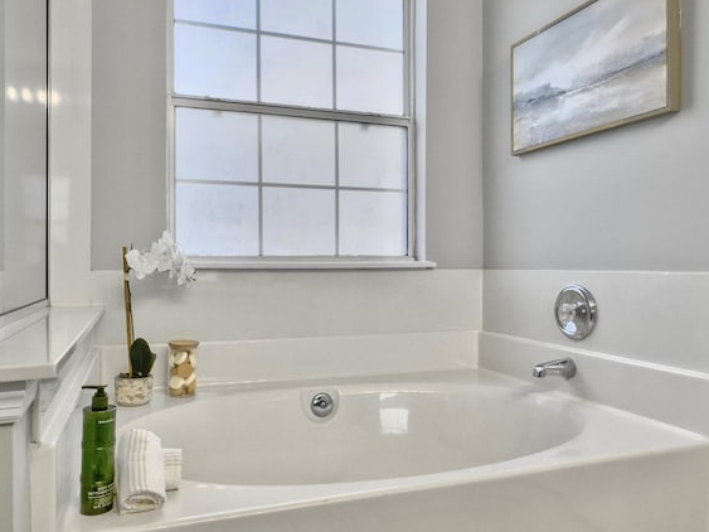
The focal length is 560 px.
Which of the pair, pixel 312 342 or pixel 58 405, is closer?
pixel 58 405

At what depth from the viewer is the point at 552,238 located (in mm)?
2014

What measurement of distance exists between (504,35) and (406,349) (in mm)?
1343

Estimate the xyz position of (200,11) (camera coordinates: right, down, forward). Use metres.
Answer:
(-0.59, -0.98, 2.16)

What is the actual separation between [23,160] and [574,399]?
1763mm

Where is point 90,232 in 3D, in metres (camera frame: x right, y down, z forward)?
(-0.90, -0.11, 1.90)

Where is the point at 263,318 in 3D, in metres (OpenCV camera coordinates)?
(-0.34, 0.20, 2.10)

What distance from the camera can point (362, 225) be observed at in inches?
93.9

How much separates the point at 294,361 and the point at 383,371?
0.37 meters

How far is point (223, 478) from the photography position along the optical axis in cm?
178

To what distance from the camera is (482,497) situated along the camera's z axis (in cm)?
116

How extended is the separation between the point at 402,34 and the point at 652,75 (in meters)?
1.18

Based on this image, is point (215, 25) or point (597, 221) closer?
point (597, 221)

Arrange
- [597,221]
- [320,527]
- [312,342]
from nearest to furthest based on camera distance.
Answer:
[320,527] → [597,221] → [312,342]

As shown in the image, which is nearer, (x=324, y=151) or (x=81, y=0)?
(x=81, y=0)

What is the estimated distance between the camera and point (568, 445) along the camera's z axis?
1.38m

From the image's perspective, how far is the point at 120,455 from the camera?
3.50 feet

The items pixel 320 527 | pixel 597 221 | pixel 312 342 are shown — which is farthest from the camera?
pixel 312 342

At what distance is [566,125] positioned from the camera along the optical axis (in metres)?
1.91

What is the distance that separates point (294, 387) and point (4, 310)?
99 cm

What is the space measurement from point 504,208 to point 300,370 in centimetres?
105

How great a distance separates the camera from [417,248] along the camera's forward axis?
240 centimetres

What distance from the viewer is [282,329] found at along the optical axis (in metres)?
2.13
